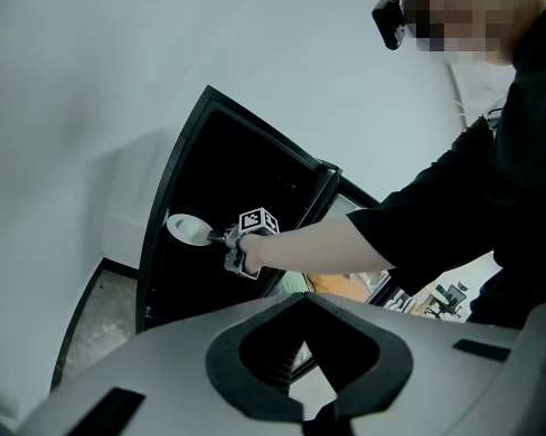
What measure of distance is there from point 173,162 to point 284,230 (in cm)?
33.6

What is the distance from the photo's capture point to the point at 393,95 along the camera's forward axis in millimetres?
794

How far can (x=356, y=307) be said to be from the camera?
0.263 feet

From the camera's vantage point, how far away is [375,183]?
1.092 meters

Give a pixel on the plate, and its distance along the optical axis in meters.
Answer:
[186,227], 0.494 meters

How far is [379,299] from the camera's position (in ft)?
1.477

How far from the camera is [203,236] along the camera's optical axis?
506 millimetres

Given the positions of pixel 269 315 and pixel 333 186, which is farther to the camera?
pixel 333 186

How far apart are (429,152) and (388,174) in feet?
2.006

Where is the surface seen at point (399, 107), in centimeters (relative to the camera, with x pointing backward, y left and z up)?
(-84.6, -88.0, 79.1)

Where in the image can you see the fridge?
[222, 167]

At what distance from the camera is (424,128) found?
0.969 meters

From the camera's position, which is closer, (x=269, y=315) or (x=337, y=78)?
(x=269, y=315)

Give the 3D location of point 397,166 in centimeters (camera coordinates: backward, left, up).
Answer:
(-107.4, -97.9, 41.1)

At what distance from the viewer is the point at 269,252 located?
34.9 centimetres

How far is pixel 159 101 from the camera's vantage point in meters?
0.589

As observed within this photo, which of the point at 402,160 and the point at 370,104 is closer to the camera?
the point at 370,104

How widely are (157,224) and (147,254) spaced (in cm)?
10.9

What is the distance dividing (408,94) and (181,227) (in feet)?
5.239
